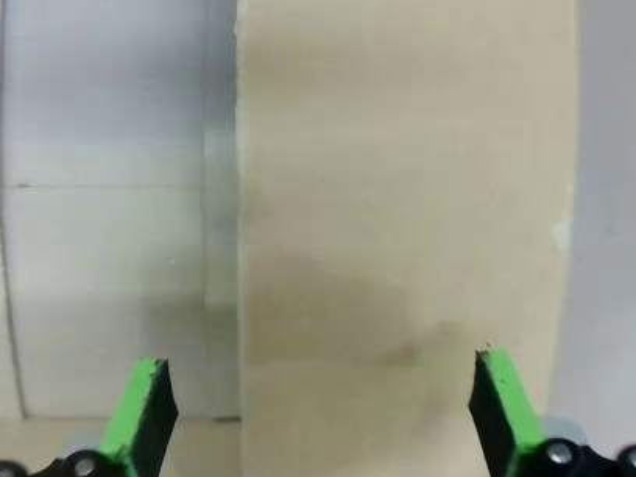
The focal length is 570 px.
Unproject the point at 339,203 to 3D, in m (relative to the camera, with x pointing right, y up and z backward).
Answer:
(0.005, 0.009, -0.140)

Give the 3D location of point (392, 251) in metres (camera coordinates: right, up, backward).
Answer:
(0.020, -0.004, -0.150)

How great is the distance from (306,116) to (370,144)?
0.063 ft

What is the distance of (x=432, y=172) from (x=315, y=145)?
3.7 centimetres

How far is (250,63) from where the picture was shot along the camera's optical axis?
12.2 centimetres

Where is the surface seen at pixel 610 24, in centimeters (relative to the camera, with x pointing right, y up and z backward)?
(17.3, 12.3, -28.5)

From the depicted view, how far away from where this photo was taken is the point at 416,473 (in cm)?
17.5

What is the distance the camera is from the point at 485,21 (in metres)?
0.15

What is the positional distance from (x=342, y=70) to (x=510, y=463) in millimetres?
96

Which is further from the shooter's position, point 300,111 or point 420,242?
point 420,242

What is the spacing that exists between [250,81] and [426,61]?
5.0 centimetres

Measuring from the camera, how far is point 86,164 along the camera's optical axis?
247mm

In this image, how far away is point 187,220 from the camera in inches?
10.37

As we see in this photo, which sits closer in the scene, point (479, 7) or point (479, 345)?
point (479, 7)

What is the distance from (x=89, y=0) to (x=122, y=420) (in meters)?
0.20

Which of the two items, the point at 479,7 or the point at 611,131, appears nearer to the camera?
the point at 479,7

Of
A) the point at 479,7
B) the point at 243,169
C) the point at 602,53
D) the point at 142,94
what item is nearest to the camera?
the point at 243,169

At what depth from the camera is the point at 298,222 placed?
136 millimetres

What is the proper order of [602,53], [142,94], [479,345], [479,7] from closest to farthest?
[479,7] → [479,345] → [142,94] → [602,53]

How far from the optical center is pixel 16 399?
0.866 feet

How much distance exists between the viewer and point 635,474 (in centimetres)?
8.5

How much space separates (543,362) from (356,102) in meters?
0.12

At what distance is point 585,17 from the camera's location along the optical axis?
281 mm
